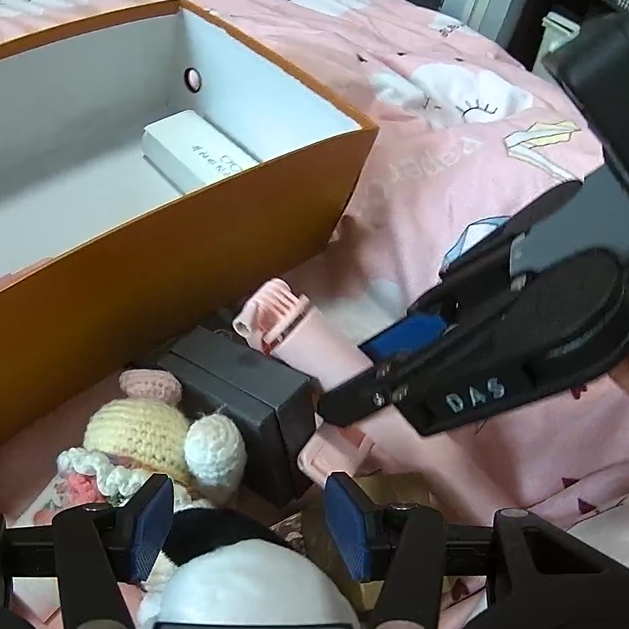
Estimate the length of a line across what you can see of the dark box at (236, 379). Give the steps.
True size: about 8.2 cm
Endpoints: (196, 328), (297, 457)
Size in the image = sqrt((297 - 196)^2 + (457 - 328)^2) = 164 px
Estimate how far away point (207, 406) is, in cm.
23.1
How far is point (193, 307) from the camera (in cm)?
30.2
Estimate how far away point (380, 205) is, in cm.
32.9
